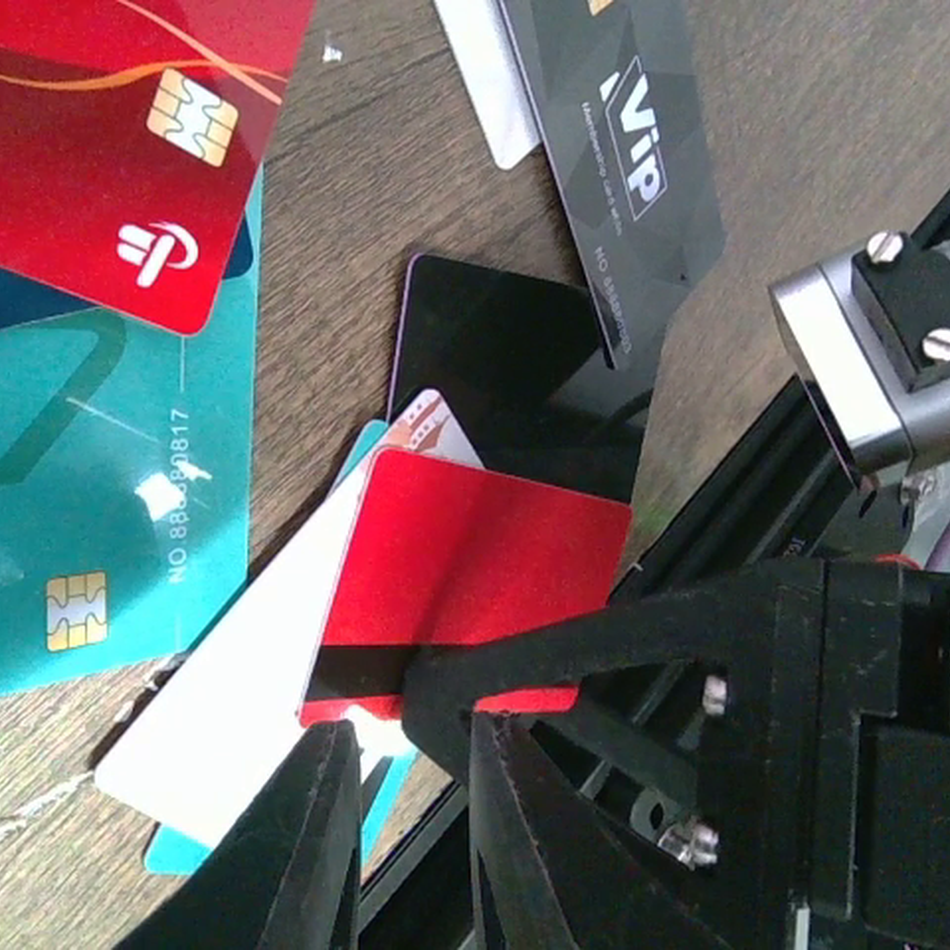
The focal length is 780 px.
> Suppose a straight sweep across the picture passes the white card near (236, 683) and then the plain black card near (513, 365). Does it end on the left or right side?
Right
> Does the red chip card near (10, 119) fall inside the right half of the frame?
No
> Sliding the red chip card near (10, 119) straight sideways out of the frame, which way is the shorter trip, left or right?
Left
> If the photo is trimmed a little at a time from the top, which of the plain black card near (513, 365) or the black VIP card near (622, 139) gets cut off first?
The black VIP card
> If only the right half of the picture were kept, would the white card near (236, 683) be cropped out?
Yes
> To bring the black VIP card near (622, 139) to the middle of the view, should the viewport pan right or left?
Right
